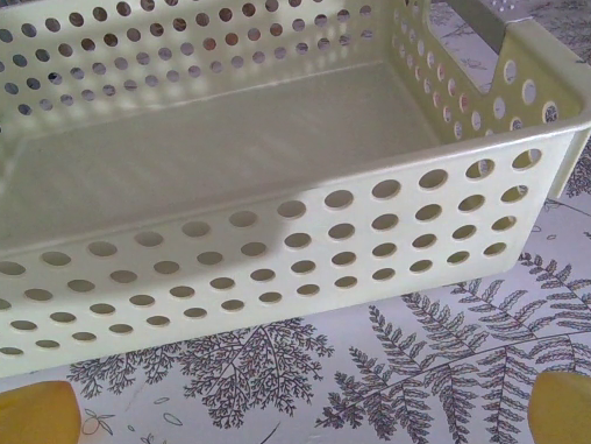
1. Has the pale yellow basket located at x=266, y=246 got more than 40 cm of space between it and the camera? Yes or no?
no
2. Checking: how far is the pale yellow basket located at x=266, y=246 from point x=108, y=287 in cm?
It's about 5.5 cm.
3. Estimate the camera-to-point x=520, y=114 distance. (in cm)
It's roughly 17.0 cm from the lens.
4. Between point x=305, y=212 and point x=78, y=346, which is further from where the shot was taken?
Point x=78, y=346 is deeper.
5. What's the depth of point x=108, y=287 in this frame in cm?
The depth is 15.1 cm.
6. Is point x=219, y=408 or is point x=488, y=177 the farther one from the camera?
Probably point x=219, y=408.
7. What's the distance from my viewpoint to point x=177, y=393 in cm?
17.7 cm or so.
